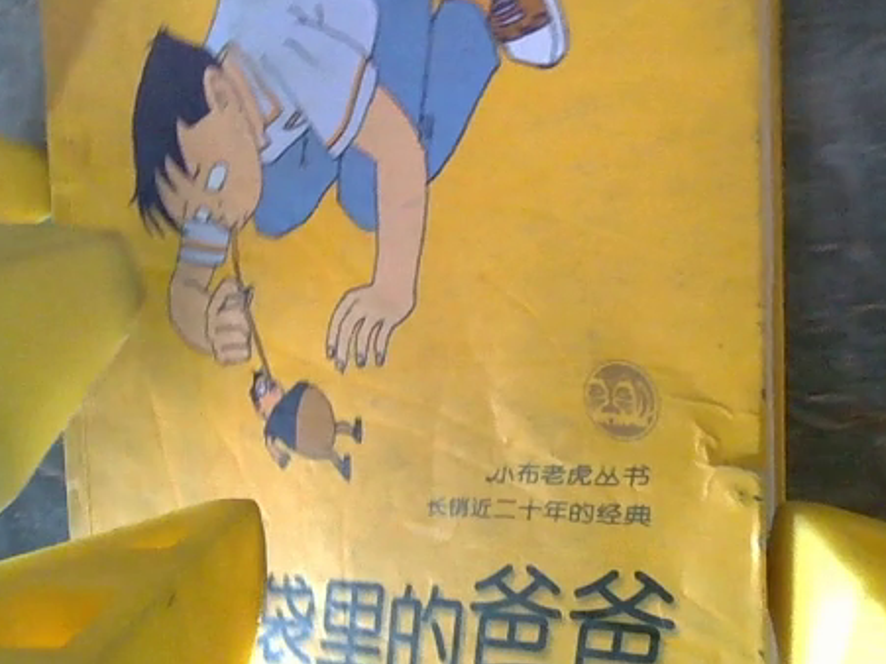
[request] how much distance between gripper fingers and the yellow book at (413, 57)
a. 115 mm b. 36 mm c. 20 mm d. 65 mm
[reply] d
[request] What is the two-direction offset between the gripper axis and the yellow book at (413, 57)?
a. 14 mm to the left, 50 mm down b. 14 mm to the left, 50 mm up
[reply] b
